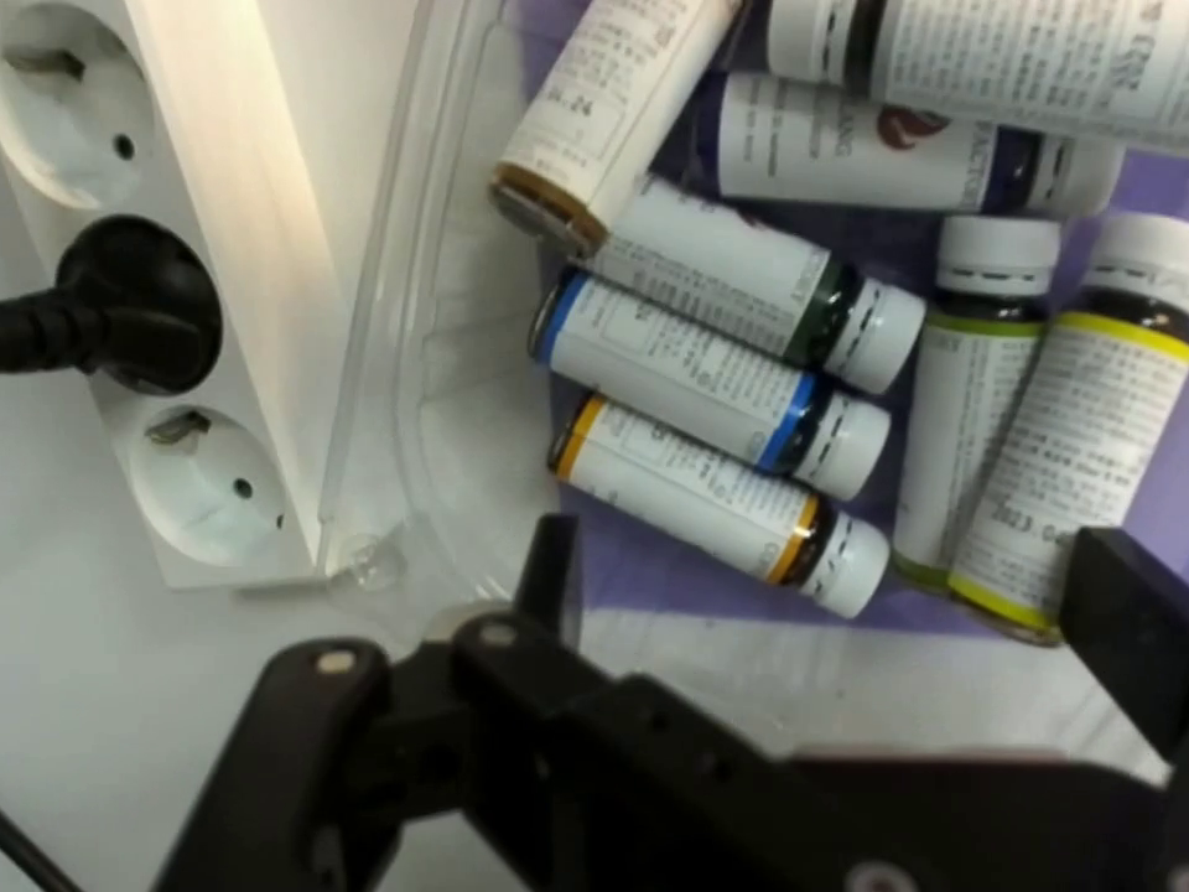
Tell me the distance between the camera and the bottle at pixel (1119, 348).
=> 15.8 cm
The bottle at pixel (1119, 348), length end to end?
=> 7.8 cm
